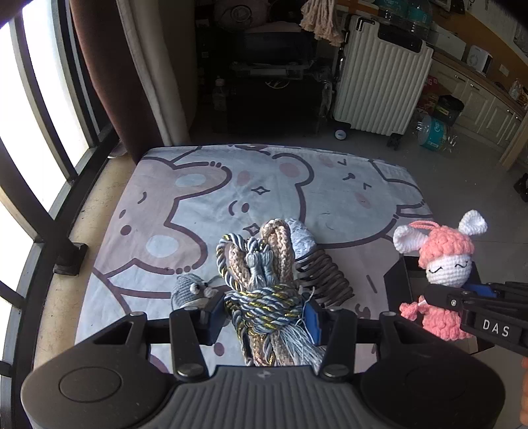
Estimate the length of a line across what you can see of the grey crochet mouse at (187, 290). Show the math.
Real span ≈ 6.2 cm
Endpoints: (171, 292), (215, 289)
Span in pixels = √((215 - 171)² + (292 - 289)²) = 44 px
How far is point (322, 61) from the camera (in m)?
0.98
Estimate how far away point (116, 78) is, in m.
0.34
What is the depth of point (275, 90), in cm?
74.2
